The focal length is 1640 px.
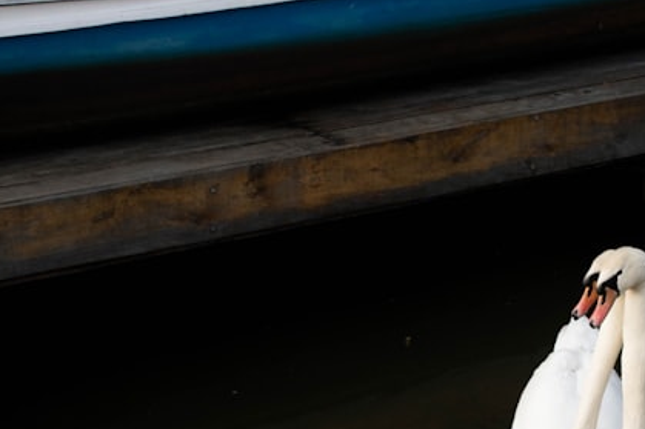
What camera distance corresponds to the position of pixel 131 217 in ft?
18.2

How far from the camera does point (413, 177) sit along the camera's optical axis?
6051mm

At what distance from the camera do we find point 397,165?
19.7 ft

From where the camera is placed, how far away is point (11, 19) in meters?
5.72

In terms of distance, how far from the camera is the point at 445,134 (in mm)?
6077

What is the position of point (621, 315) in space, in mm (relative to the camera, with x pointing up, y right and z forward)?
(-307, 902, 4927)

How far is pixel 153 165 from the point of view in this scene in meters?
5.82

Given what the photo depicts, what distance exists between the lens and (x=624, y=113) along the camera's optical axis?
255 inches

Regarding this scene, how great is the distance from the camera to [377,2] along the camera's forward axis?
6.34 metres

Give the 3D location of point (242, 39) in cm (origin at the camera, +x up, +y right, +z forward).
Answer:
(65, -30, 613)

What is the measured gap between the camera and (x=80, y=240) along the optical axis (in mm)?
5493
